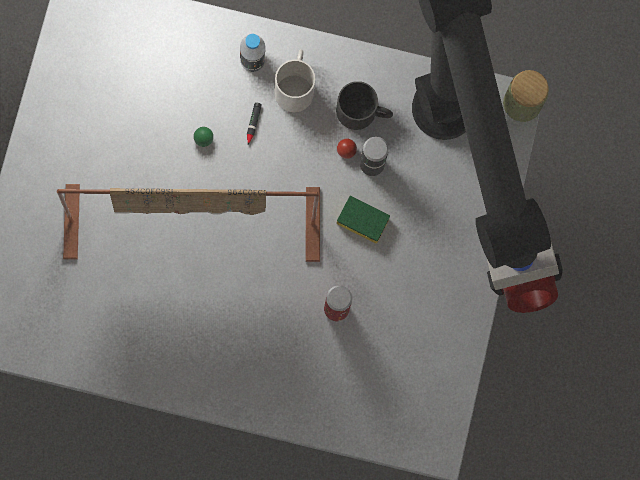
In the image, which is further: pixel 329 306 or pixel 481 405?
pixel 481 405

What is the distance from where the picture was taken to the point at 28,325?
4024 mm

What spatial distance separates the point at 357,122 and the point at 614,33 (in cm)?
109.2

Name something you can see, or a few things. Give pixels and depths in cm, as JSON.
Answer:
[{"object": "can", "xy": [338, 303], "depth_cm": 392.0}, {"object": "mug", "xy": [359, 106], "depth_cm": 414.2}]

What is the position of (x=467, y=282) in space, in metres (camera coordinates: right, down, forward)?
(0.310, 0.089, 4.075)

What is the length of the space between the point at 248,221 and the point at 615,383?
1141 millimetres

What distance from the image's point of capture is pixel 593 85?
4868 millimetres

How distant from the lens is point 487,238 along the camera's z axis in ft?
12.105

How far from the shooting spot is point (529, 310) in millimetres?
3961

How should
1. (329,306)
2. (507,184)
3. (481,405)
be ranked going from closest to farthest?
(507,184)
(329,306)
(481,405)

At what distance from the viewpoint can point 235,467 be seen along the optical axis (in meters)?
4.640

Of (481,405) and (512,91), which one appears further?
(481,405)

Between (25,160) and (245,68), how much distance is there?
19.95 inches

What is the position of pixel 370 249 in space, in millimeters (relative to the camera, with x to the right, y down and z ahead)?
(106, 20, 4082)

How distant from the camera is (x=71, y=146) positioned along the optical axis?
4.106m

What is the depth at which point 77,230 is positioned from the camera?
405.7cm

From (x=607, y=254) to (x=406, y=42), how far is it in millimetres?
731

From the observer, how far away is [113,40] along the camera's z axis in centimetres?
415.7
